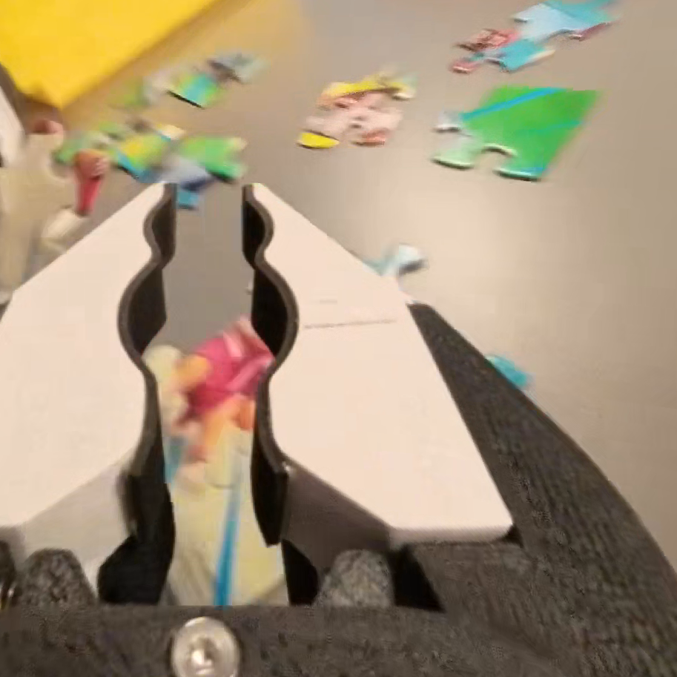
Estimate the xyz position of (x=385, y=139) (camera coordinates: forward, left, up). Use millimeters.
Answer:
(282, -20, 97)

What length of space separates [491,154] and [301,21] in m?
0.221

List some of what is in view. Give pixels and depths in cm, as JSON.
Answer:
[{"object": "counter", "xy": [655, 301], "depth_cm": 20.0}]

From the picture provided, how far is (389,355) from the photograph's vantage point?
91 millimetres

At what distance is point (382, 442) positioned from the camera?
7.9 cm

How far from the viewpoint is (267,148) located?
30.3cm

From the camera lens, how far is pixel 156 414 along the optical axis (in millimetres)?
78

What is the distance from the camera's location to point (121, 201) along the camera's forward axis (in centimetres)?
31.0

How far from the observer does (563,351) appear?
0.643ft

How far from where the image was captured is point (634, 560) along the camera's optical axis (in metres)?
0.073

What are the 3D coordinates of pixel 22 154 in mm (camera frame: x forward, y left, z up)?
(188, 113, 66)

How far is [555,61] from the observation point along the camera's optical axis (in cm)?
28.8
